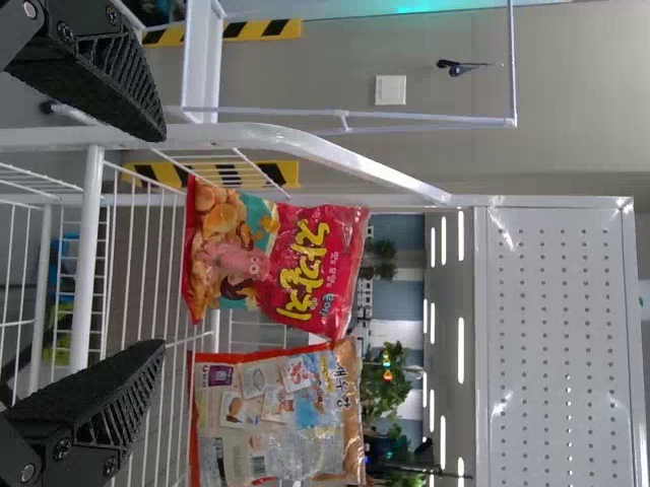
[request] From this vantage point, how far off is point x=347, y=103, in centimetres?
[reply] The camera is 158.8 cm from point x=347, y=103.
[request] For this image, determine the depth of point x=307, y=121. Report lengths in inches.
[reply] Point x=307, y=121 sits about 62.7 in away.
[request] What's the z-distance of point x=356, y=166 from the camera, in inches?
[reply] Its depth is about 14.1 in.
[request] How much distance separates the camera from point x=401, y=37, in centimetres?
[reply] It's 158.4 cm away.
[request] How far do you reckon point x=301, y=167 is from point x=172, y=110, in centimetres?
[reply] Roughly 53.2 cm in a straight line.
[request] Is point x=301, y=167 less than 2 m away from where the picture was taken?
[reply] Yes
